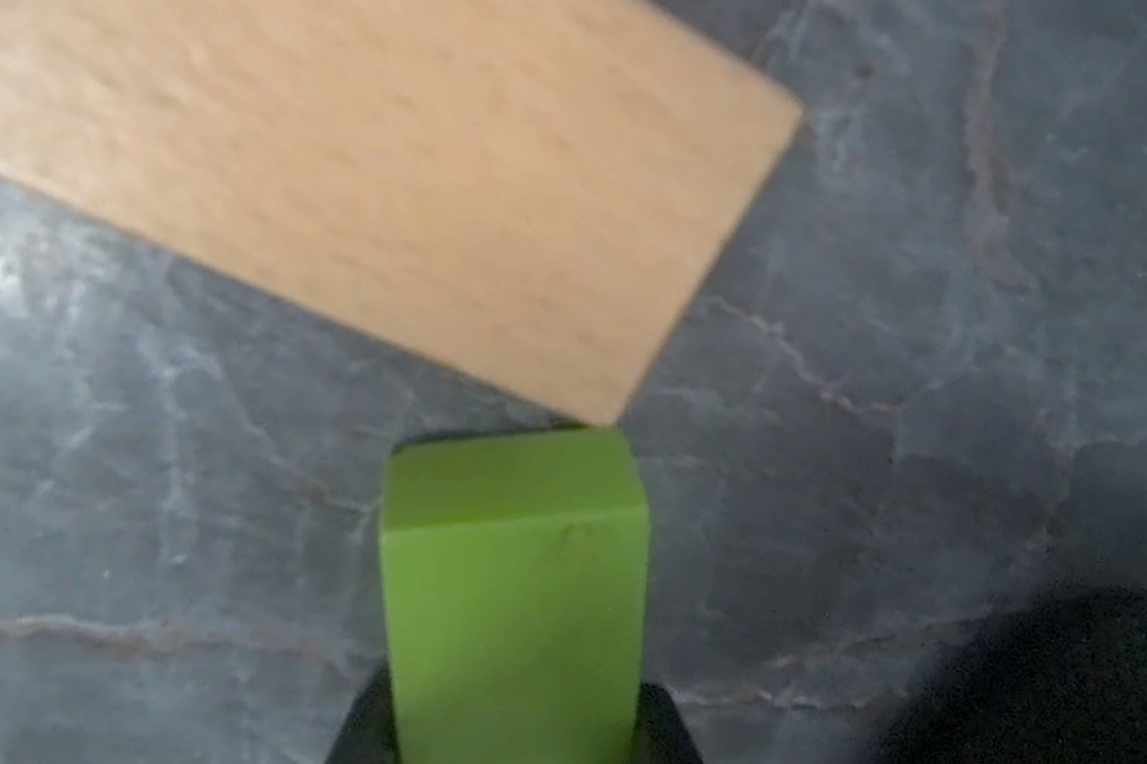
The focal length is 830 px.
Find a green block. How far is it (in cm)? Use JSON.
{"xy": [518, 526], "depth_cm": 7.6}
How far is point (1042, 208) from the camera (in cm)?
8.7
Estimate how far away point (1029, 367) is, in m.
0.095
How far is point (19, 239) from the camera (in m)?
0.071
